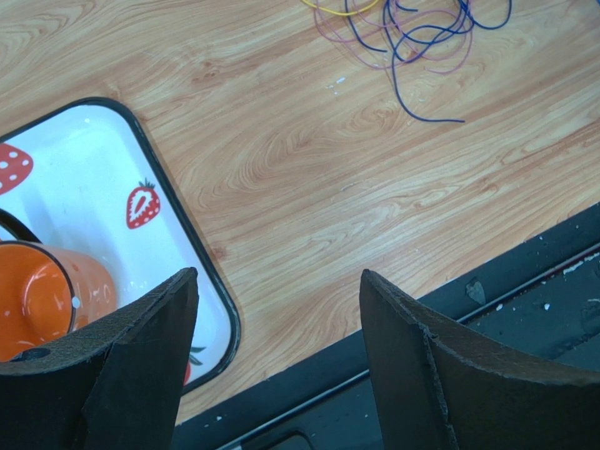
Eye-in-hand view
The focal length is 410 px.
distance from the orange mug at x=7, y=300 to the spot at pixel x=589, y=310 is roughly 50 cm
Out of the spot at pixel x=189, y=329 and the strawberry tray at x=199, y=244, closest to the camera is the spot at pixel x=189, y=329.
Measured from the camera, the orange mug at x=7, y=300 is 30 cm away.
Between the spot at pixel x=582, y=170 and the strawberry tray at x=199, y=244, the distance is 36 cm.
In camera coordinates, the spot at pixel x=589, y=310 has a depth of 38 cm.
